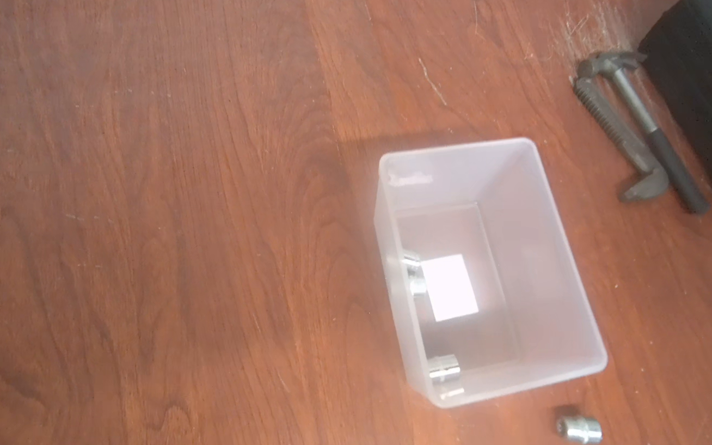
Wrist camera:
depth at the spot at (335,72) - 35.8 centimetres
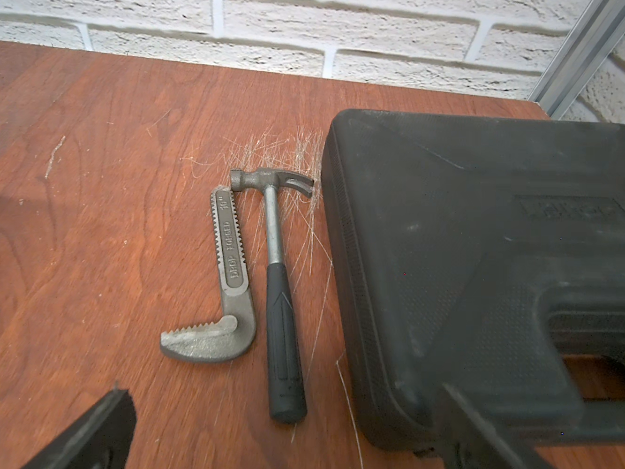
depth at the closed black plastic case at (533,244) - 16.4 centimetres
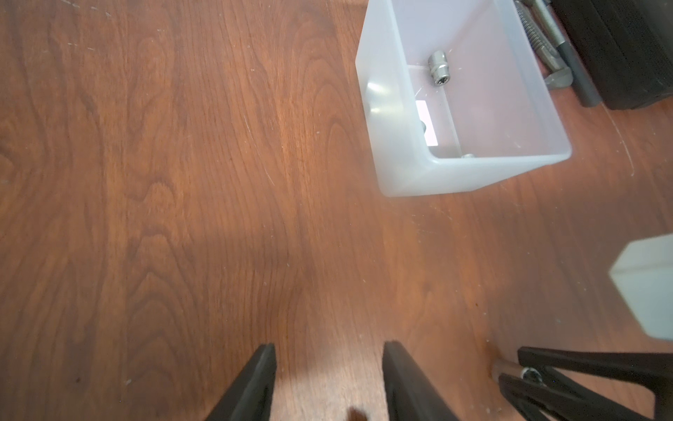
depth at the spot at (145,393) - 13.0 centimetres
